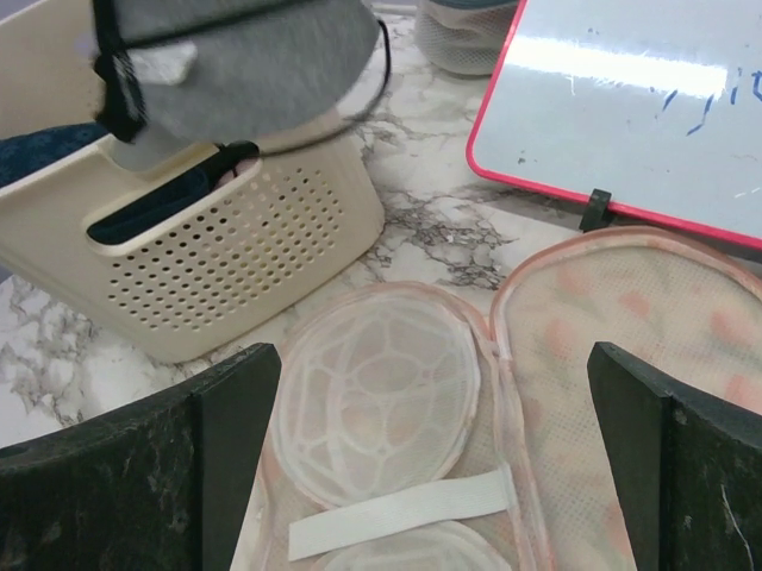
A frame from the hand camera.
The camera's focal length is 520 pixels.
**Does the white strip at (x=462, y=499) fit in 0.033 m of space side to side? Return a boolean.**
True

**What width must the gripper clear to close on the small white label at (x=164, y=62) (m)?**
0.016 m.

**Which is at a greater distance from the camera, the small white label at (x=164, y=62) or the whiteboard at (x=753, y=115)?**
The whiteboard.

**Pick the nearer of the white strip at (x=462, y=499) and the basket at (x=185, y=286).**
The white strip.

